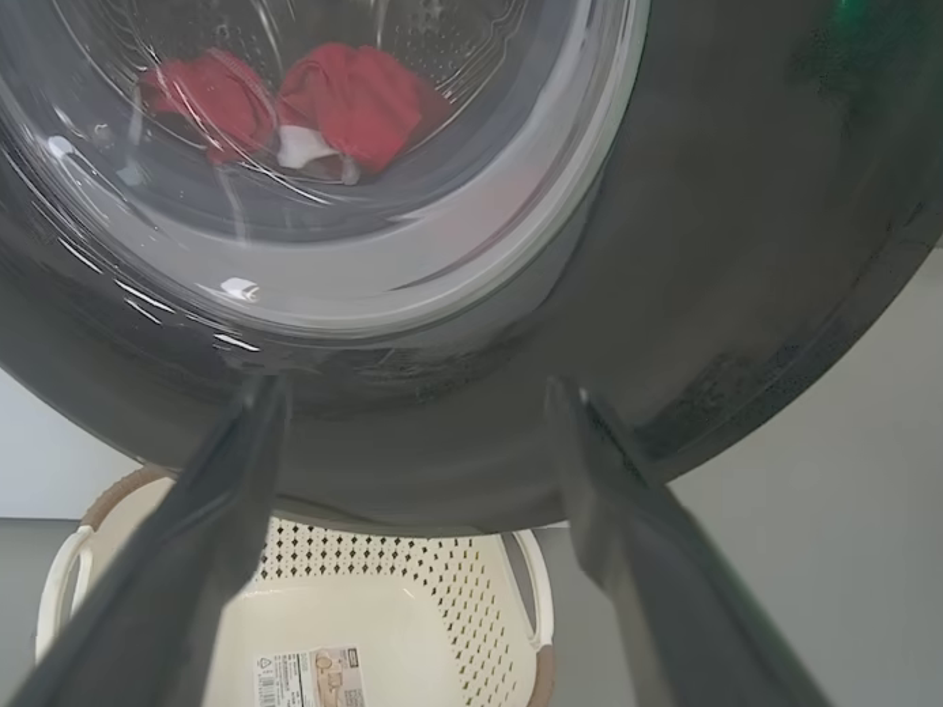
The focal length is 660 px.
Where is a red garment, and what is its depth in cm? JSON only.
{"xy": [207, 86], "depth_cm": 44.3}
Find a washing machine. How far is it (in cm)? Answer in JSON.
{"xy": [419, 106], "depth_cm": 45.1}
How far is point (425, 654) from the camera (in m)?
0.556
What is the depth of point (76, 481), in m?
0.542
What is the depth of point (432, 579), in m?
0.585
